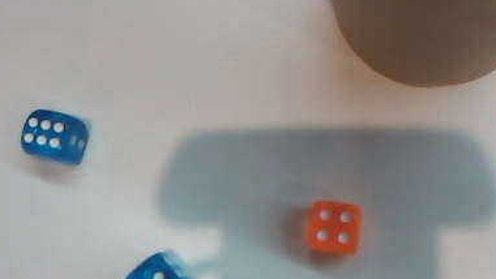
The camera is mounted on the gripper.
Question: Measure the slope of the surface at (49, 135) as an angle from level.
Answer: approximately 5°

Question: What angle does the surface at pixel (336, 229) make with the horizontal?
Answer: approximately 4°

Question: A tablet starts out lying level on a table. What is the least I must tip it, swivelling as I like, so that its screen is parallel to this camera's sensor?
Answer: approximately 15°

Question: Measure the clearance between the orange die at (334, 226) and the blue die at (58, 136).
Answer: approximately 58 mm

